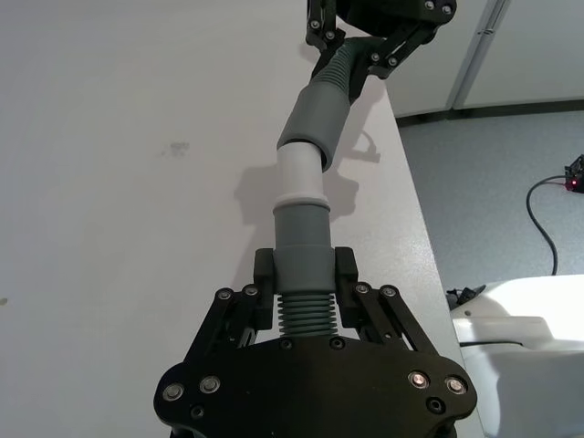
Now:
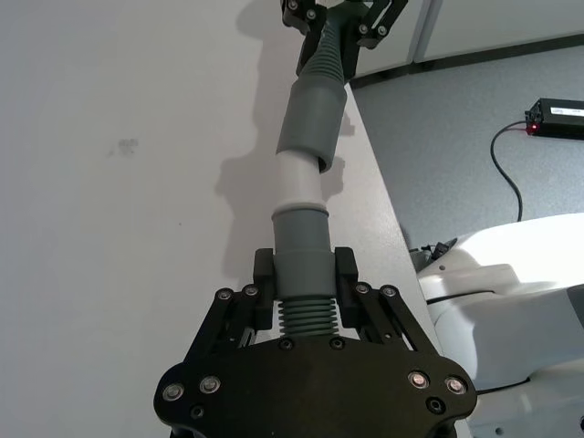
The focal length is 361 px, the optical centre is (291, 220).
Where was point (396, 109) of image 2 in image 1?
[431, 153]
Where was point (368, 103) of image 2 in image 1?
[403, 144]
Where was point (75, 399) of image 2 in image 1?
[100, 374]
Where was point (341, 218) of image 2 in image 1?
[374, 236]
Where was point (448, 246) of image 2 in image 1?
[475, 293]
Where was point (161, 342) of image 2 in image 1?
[188, 332]
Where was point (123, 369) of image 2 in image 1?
[149, 352]
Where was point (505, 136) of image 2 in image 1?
[542, 189]
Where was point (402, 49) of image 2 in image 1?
[443, 96]
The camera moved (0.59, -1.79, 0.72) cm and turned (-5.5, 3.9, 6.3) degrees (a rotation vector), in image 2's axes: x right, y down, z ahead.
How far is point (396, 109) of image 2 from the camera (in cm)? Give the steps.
In image 1: (431, 153)
Lens distortion: small
Without the rotation = (431, 153) rotated by (5.5, -3.9, -6.3) degrees = (396, 105)
Disparity in y = 105 - 109 = -4 px, too small to triangulate
Depth ≈ 108.0 cm
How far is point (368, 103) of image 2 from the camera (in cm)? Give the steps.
In image 1: (403, 144)
Lens distortion: small
Without the rotation = (403, 144) rotated by (5.5, -3.9, -6.3) degrees = (368, 98)
Disparity in y = 98 - 103 = -5 px, too small to triangulate
Depth ≈ 108.8 cm
